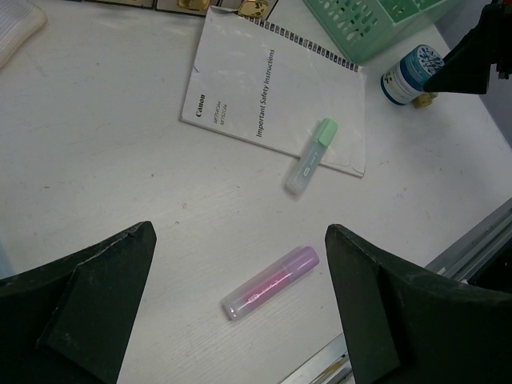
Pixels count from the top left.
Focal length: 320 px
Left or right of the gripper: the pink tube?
Right

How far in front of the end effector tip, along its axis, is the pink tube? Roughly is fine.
53 millimetres

